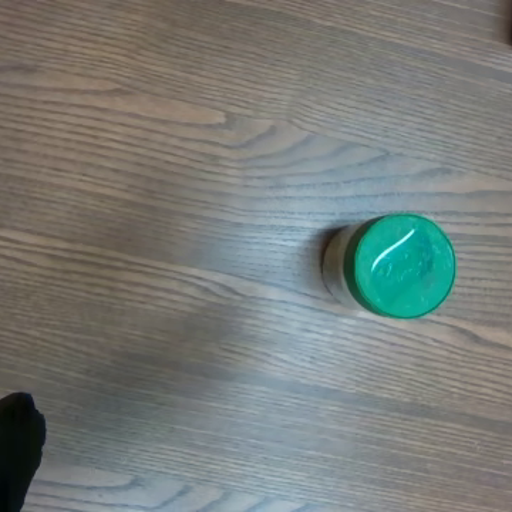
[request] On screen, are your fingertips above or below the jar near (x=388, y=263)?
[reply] The fingertips appear below the jar near (x=388, y=263) in the frame.
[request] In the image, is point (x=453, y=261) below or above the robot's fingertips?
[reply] Point (x=453, y=261) appears above the robot's fingertips in the image.
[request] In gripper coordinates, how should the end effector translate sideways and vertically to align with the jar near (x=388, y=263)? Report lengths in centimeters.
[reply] It's 7.5 cm right and 5.4 cm down in the gripper's frame.
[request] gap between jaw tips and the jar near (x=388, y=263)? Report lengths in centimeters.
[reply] The jar near (x=388, y=263) is 20.1 cm away.
